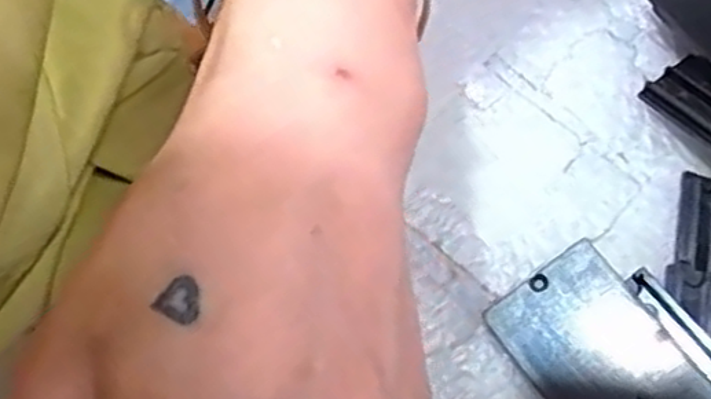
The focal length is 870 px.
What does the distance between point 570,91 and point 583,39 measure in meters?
0.021

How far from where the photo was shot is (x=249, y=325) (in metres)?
0.145

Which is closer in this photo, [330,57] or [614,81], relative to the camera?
[330,57]

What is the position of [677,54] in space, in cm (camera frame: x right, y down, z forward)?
(10.2, -4.6, 27.1)

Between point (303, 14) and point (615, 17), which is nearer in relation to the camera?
point (303, 14)

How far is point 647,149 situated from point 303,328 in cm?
15.7

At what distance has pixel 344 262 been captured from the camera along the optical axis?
0.156 meters

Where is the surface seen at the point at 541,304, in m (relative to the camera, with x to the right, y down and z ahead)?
(0.052, 0.029, 0.241)

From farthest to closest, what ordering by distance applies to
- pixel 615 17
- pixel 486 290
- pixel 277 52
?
pixel 615 17, pixel 486 290, pixel 277 52

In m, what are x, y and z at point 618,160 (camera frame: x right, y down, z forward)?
(0.080, -0.012, 0.263)

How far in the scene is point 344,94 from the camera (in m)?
0.165

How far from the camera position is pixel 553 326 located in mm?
238

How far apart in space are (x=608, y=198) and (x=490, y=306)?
0.050 metres

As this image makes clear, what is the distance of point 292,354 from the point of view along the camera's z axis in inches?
5.69

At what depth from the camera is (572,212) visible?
254 millimetres

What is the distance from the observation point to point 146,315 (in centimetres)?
14.9

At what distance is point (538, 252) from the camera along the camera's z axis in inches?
9.78

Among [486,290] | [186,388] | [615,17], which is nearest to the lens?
[186,388]

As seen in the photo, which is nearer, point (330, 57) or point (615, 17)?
point (330, 57)

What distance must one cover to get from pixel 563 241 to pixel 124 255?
0.455ft

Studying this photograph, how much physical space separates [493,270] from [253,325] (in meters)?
0.115

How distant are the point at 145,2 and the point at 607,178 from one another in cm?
15.6

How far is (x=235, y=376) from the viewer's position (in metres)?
0.142
